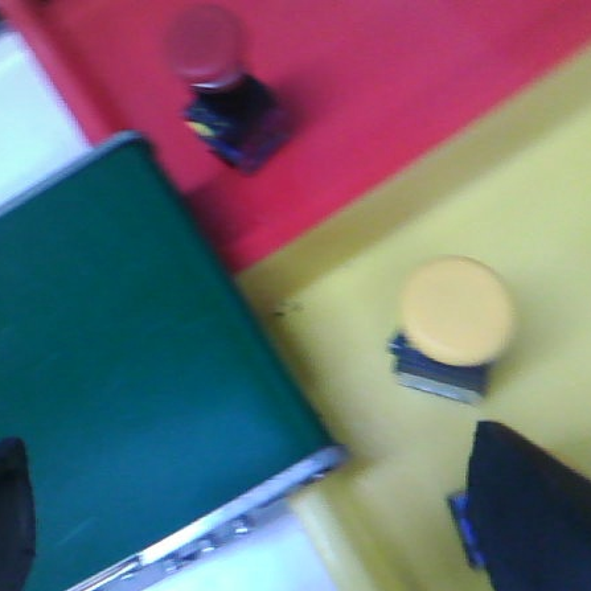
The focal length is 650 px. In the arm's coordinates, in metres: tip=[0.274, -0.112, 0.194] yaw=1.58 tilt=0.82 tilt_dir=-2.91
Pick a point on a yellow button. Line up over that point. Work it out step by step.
Yellow button: pixel (454, 325)
Going straight down, the gripper lands at: (345, 540)
Offset right in the image ≈ 0.047 m
Offset up in the image ≈ 0.056 m
Image right, in the arm's axes = (cos(yaw), sin(yaw)) = (cos(1.58), sin(1.58)) = (-0.009, 1.000)
Image up, in the arm's axes = (-sin(yaw), cos(yaw)) = (-1.000, -0.009)
Move = offset right × image right + offset up × image up = 0.047 × (-0.009, 1.000) + 0.056 × (-1.000, -0.009) = (-0.056, 0.046) m
Goal = tip + move = (0.274, -0.112) + (-0.056, 0.046) = (0.218, -0.066) m
Length of the move = √((-0.056)² + 0.046²) = 0.072 m
Already lined up (within 0.02 m)? 0.072 ≥ 0.02, so no
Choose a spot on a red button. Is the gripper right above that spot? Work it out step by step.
Red button: pixel (217, 81)
Going straight down, the gripper lands at: (345, 540)
Offset right in the image ≈ -0.029 m
Offset up in the image ≈ 0.177 m
Image right, in the arm's axes = (cos(yaw), sin(yaw)) = (cos(1.58), sin(1.58)) = (-0.009, 1.000)
Image up, in the arm's axes = (-sin(yaw), cos(yaw)) = (-1.000, -0.009)
Move = offset right × image right + offset up × image up = -0.029 × (-0.009, 1.000) + 0.177 × (-1.000, -0.009) = (-0.177, -0.031) m
Goal = tip + move = (0.274, -0.112) + (-0.177, -0.031) = (0.097, -0.143) m
Length of the move = √((-0.177)² + (-0.031)²) = 0.180 m
Lined up (within 0.02 m)? 0.180 ≥ 0.02, so no
